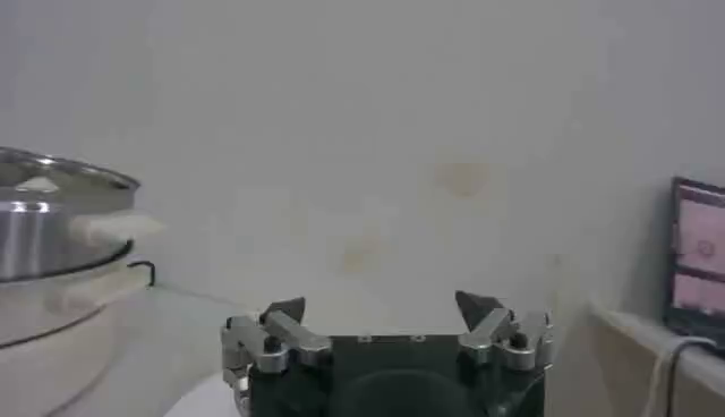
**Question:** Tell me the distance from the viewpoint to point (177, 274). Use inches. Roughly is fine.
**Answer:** 27 in

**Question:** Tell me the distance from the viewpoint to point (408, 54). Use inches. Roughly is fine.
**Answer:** 25 in

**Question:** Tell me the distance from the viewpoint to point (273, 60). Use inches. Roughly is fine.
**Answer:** 25 in

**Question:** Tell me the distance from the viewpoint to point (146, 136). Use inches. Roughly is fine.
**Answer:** 26 in

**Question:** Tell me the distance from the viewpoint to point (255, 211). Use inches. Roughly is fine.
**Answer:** 26 in

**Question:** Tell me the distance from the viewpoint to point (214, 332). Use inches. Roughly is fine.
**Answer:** 22 in

